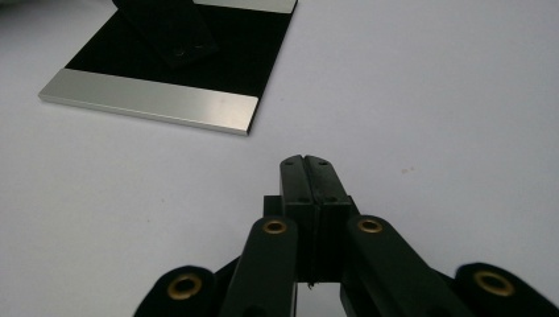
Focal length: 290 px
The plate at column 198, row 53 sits 0.219 meters from the camera.
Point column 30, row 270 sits 0.143 meters from the camera.
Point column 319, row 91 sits 0.202 meters from the camera.
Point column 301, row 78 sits 0.209 meters from the camera.
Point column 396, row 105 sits 0.193 meters from the camera.
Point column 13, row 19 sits 0.261 meters from the camera.
